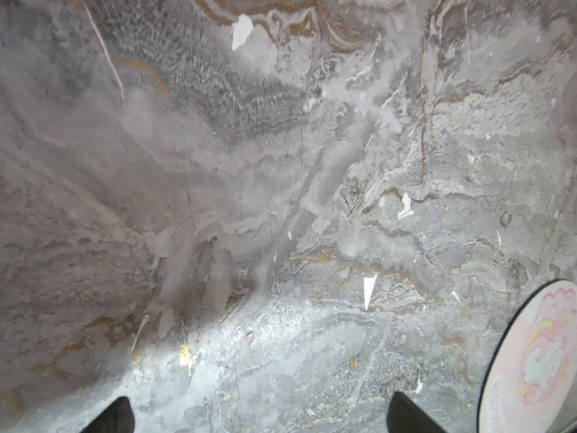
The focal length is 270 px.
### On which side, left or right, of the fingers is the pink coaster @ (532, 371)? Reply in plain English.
Right, judging by the image.

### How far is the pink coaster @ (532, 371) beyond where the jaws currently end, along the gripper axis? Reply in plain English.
The pink coaster @ (532, 371): 11.7 cm.

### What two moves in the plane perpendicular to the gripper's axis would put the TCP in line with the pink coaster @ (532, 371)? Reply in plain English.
You'd move 25.4 cm to the right and 12.4 cm down.

